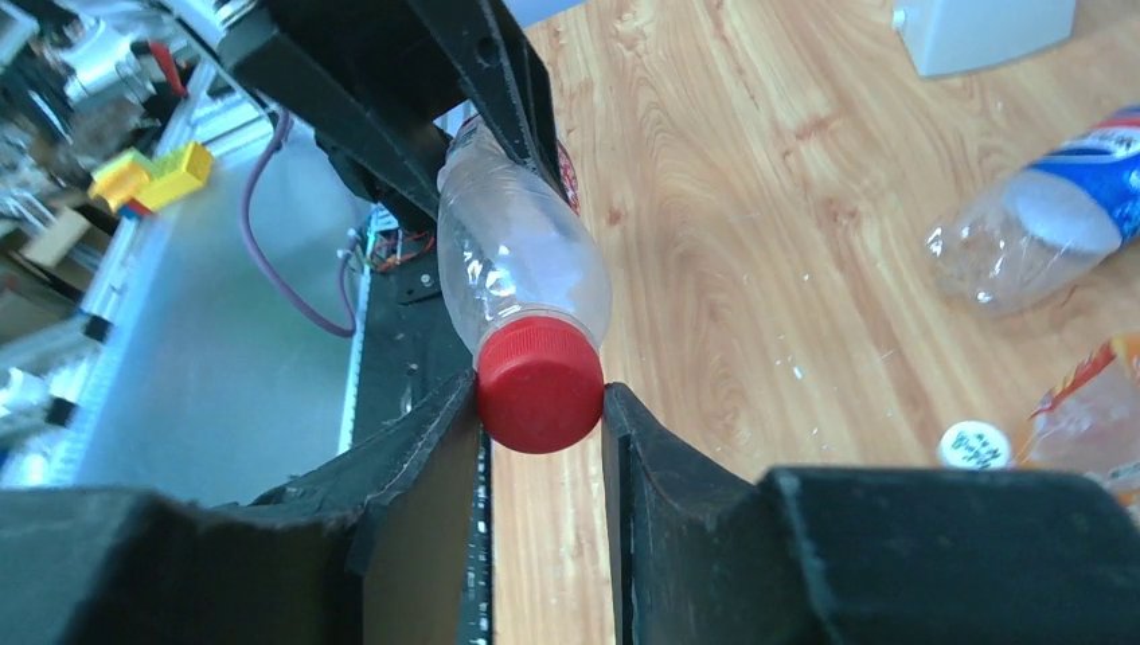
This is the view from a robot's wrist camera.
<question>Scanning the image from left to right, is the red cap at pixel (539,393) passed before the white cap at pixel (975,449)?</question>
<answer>Yes</answer>
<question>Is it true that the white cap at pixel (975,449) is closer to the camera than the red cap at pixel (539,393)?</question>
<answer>No</answer>
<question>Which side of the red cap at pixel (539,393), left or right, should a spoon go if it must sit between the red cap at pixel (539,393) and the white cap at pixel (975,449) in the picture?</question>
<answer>Right</answer>
